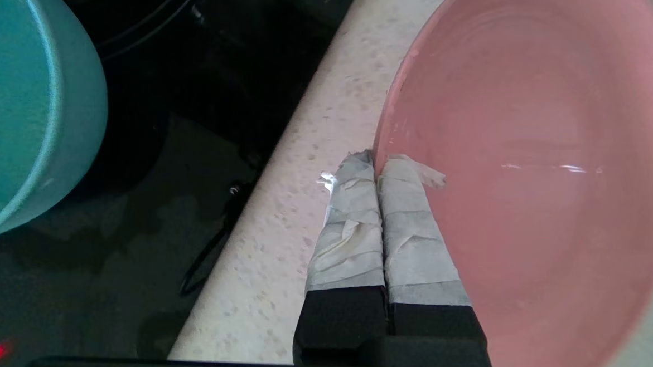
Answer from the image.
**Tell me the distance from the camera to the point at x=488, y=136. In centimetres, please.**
17.6 centimetres

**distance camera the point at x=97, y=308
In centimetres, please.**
16.3 centimetres

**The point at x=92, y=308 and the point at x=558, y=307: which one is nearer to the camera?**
the point at x=92, y=308

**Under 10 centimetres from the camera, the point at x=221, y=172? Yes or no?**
no

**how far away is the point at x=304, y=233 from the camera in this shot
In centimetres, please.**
17.2 centimetres

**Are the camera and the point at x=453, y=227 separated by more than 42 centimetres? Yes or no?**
no

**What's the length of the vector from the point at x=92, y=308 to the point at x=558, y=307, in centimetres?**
23.2 centimetres

